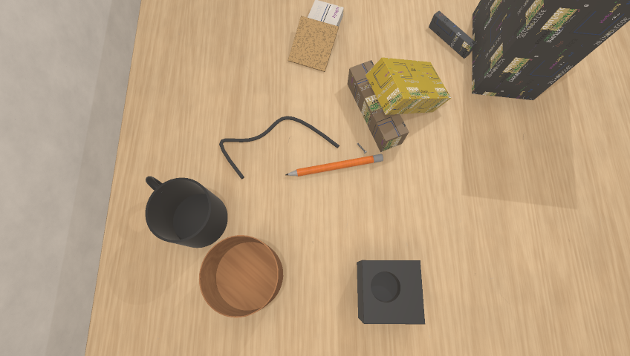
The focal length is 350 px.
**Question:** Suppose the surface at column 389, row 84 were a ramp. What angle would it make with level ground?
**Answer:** 56 deg.

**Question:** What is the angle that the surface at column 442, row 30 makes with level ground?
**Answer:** 90 deg.

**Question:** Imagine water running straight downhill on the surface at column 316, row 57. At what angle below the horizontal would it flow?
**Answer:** 23 deg.

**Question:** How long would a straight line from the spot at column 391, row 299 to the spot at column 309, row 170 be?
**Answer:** 21 cm.

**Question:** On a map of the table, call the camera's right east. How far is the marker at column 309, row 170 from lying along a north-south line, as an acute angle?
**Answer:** 83 deg.

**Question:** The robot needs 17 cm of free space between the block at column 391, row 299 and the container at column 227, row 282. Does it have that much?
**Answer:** No.

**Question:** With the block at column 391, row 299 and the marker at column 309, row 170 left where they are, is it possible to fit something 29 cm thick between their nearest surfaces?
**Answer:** No.

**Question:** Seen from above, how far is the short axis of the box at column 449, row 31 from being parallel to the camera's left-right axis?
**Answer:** 37 deg.

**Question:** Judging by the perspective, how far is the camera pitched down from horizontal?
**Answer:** 74 deg.

